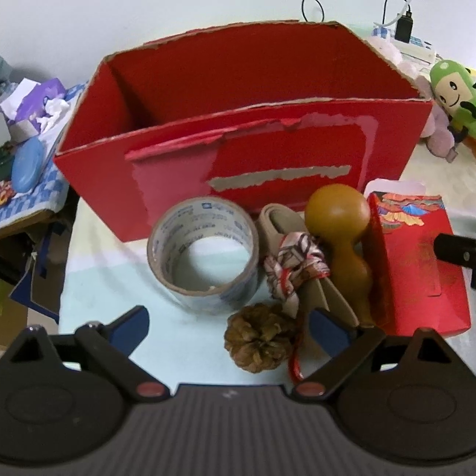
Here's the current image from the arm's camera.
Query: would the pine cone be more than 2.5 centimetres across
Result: Yes
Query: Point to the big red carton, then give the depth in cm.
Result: (245, 146), 18.2 centimetres
